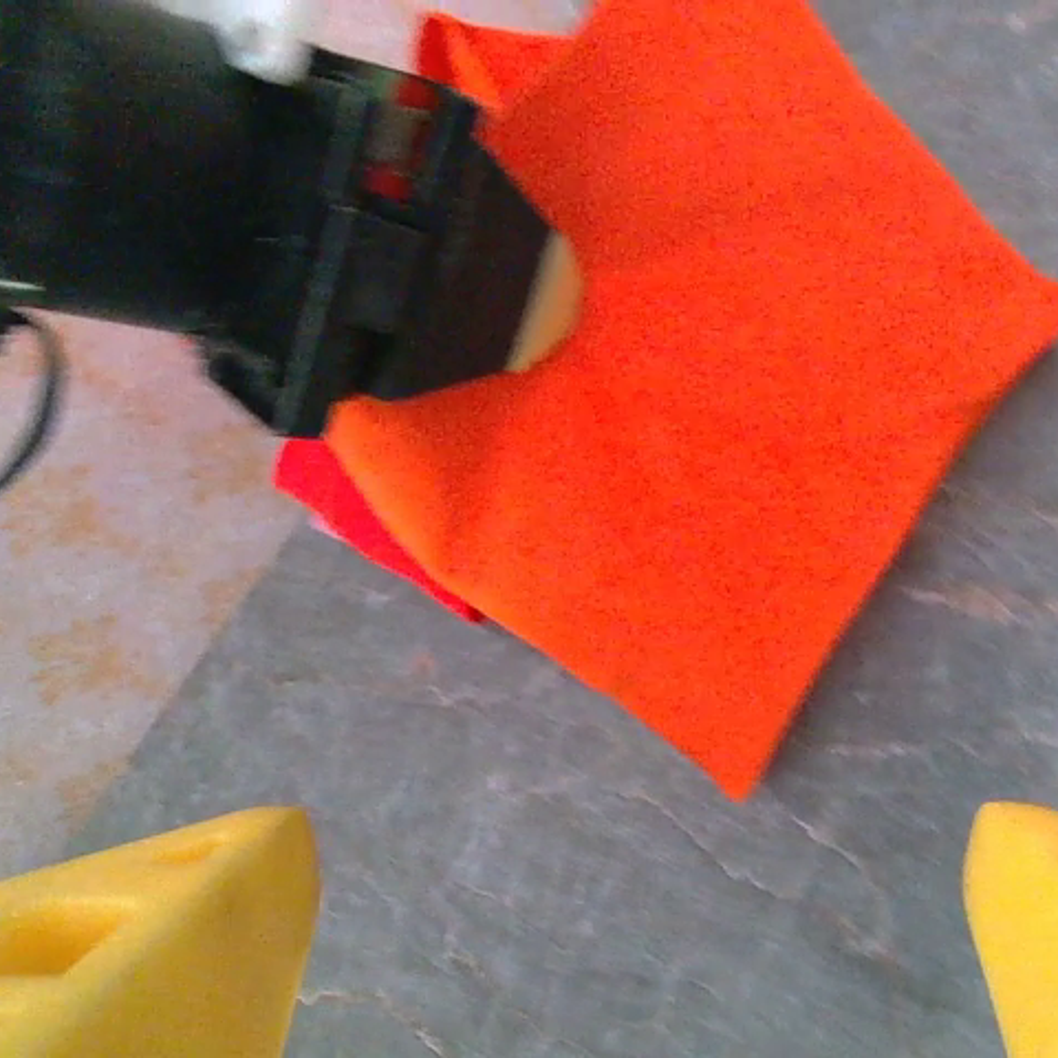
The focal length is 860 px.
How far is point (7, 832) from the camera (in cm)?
49.9
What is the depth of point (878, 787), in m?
0.247
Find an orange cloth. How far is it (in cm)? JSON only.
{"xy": [675, 505], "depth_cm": 24.7}
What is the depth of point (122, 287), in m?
0.146
